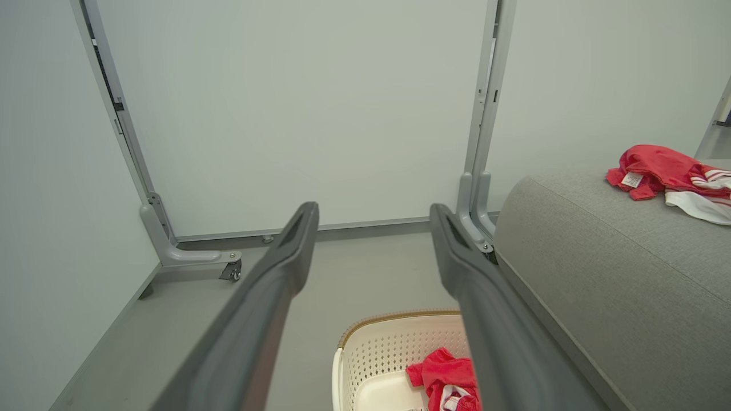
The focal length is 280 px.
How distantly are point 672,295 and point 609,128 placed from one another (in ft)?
2.648

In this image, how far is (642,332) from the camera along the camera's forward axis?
38.5 cm

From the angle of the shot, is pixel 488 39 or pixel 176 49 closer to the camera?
pixel 176 49

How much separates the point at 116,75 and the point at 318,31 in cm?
51.5

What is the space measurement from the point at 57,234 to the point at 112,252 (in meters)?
0.140

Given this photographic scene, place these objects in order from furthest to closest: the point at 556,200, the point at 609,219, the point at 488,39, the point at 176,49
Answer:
the point at 488,39
the point at 176,49
the point at 556,200
the point at 609,219

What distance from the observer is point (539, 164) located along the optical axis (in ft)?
3.134

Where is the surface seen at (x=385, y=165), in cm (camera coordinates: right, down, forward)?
(6.3, -9.7, 88.2)

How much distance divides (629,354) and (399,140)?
68.1cm

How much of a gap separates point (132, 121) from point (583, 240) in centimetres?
106.7

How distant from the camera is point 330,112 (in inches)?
30.99

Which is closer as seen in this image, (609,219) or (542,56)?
(609,219)

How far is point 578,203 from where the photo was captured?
538 millimetres

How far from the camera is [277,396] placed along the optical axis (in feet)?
1.752

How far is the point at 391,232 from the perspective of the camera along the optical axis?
3.384ft

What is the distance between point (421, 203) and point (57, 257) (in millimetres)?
894

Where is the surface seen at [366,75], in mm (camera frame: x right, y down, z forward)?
(1, -331, 759)

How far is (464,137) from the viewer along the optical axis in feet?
2.890

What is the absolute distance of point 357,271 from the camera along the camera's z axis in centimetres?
85.4

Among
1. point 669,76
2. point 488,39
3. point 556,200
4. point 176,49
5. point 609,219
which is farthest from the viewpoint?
point 669,76

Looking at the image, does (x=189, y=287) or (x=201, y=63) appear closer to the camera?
(x=201, y=63)

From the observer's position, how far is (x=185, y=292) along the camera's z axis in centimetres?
77.8

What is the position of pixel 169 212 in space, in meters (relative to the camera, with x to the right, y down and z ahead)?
(-0.600, 0.047, 0.838)
